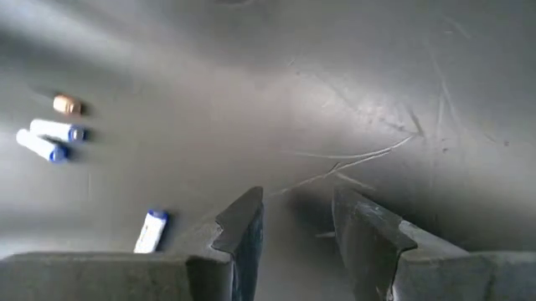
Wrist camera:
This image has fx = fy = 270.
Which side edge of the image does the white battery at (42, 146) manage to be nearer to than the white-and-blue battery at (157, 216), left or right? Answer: left
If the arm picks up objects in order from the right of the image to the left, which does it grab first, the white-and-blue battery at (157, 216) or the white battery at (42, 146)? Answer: the white-and-blue battery
